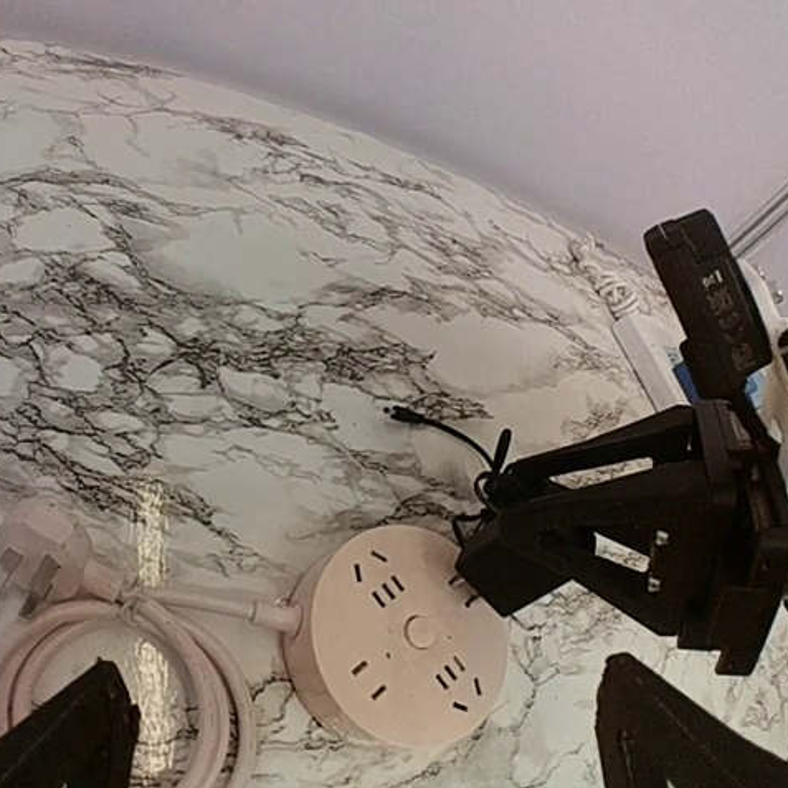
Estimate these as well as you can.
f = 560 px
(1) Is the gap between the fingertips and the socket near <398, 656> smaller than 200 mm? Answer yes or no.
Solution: Yes.
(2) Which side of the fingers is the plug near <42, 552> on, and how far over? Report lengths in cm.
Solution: Left: 10.8 cm.
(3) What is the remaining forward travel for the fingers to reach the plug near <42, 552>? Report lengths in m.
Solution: 0.066 m.
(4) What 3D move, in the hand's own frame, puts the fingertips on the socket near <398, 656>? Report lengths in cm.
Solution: Right: 1.5 cm, down: 9.3 cm, forward: 8.7 cm.
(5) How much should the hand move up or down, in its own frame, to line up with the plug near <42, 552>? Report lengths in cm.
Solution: Down: 2.6 cm.
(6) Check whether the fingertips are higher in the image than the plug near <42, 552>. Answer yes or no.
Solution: No.
